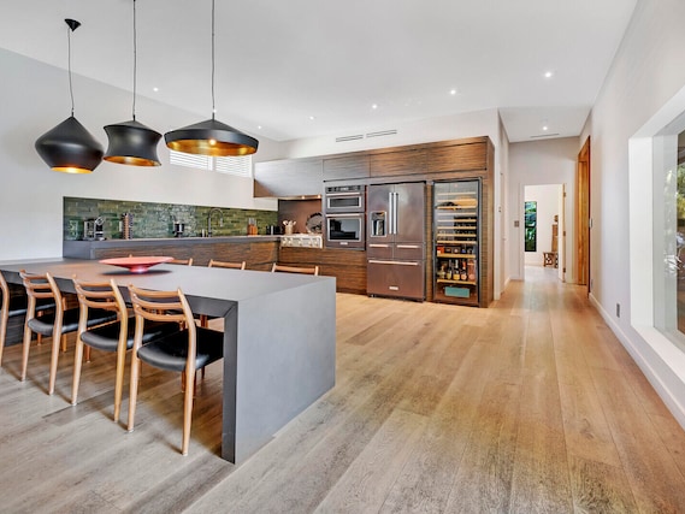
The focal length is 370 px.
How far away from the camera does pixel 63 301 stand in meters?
2.51

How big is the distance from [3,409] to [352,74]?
4.43 metres

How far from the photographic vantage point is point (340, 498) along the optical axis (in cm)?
153

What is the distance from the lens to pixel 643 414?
2.21 m

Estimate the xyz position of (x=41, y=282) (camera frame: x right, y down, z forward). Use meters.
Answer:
(-2.33, 0.20, 2.90)

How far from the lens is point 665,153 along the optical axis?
2974 millimetres

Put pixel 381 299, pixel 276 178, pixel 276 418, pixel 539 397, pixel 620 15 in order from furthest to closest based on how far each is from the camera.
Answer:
1. pixel 276 178
2. pixel 381 299
3. pixel 620 15
4. pixel 539 397
5. pixel 276 418

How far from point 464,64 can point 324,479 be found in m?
4.33

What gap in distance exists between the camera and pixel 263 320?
6.25ft

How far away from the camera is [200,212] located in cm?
618

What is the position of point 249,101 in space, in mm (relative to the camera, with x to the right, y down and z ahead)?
(-1363, -2287, 5496)

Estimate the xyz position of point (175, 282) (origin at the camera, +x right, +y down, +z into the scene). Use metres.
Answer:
(-1.07, 0.16, 2.40)

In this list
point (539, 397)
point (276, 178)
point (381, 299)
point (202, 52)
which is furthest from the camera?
point (276, 178)

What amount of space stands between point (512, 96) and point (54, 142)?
5338 mm

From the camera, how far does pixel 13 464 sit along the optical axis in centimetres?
175

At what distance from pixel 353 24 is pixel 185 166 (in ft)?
11.9

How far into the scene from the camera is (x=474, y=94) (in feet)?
16.7

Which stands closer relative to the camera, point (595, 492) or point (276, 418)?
point (595, 492)

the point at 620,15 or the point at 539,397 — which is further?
the point at 620,15

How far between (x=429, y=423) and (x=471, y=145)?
13.8 ft

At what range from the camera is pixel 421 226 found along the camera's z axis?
558 centimetres

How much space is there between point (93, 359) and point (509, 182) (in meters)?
7.94
